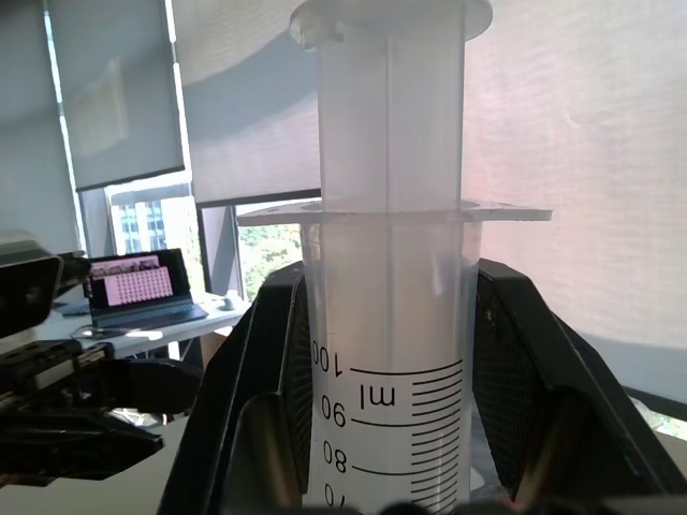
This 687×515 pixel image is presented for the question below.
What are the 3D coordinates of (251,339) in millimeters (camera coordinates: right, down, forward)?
(-14, 14, 70)

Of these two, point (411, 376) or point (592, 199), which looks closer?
point (411, 376)

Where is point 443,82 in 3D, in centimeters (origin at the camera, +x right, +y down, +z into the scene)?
(1.9, -3.1, 7.5)

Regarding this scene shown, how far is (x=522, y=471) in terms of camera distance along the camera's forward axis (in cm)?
6.6

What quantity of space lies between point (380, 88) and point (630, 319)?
732 mm

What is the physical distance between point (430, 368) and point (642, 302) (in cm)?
71.0

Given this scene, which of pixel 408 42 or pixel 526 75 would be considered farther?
pixel 526 75

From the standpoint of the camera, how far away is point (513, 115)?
69.7cm

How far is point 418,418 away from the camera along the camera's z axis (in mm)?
80

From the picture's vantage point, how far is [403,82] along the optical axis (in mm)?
74

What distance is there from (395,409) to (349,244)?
0.106 feet

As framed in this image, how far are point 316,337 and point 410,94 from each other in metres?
0.049

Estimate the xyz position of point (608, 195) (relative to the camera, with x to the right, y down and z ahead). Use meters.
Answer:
(0.408, -0.093, 0.635)

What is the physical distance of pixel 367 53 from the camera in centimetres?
7.5

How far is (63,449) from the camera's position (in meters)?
0.156

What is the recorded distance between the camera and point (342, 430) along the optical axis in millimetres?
84

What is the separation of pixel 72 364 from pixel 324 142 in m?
0.189

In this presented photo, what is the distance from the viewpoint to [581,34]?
608 mm

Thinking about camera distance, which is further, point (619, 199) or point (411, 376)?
point (619, 199)

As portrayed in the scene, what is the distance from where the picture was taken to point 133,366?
8.57 inches

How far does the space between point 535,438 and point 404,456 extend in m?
0.028
